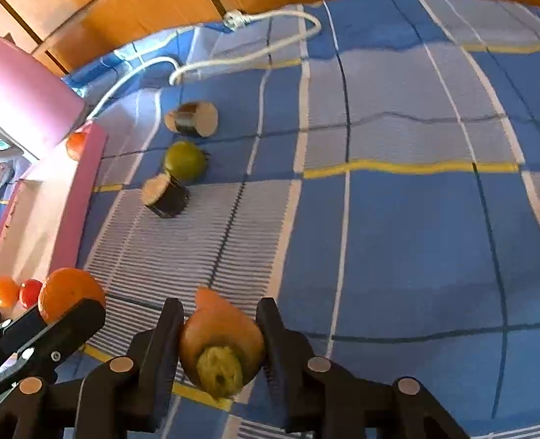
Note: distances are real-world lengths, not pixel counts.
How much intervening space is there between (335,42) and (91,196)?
0.31 m

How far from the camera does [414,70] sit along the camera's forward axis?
0.754ft

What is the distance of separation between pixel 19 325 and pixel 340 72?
0.32m

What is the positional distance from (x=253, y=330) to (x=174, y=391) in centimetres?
9.6

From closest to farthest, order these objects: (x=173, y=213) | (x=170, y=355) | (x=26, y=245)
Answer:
1. (x=170, y=355)
2. (x=173, y=213)
3. (x=26, y=245)

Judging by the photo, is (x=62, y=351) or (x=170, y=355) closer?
(x=170, y=355)

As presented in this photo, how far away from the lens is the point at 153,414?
5.9 centimetres

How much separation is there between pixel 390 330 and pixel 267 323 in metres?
0.07

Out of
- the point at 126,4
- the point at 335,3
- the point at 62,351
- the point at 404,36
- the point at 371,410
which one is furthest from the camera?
the point at 126,4

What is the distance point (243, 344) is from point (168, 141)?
0.25 meters

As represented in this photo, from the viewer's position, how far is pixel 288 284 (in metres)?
0.17

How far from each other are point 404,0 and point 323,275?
365 millimetres

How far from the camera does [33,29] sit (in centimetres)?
38.8

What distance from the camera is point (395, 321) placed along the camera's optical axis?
13.9cm

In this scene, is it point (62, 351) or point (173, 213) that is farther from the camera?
point (173, 213)

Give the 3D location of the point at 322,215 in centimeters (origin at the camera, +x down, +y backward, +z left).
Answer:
(-0.3, -18.9, -3.3)

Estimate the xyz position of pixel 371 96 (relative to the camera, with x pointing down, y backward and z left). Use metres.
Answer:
(-0.100, -0.230, -0.087)

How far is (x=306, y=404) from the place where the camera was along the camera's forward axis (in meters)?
0.07

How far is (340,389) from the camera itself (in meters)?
0.07

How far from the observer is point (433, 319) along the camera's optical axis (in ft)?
0.43

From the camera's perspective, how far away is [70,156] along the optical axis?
12.48 inches

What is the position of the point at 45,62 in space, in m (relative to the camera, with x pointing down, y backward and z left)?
(-0.353, -0.465, 0.469)
